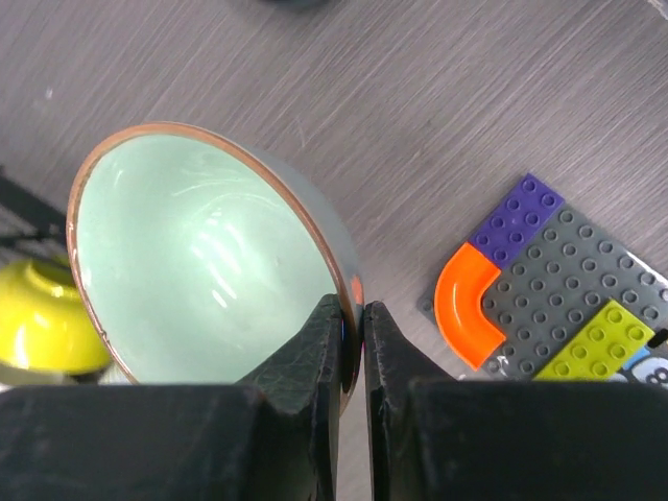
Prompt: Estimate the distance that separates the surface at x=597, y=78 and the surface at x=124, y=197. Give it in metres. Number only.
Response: 0.315

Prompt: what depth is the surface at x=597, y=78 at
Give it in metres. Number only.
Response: 0.308

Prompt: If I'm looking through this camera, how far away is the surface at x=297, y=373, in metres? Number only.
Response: 0.085

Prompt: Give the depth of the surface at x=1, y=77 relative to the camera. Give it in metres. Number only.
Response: 0.466

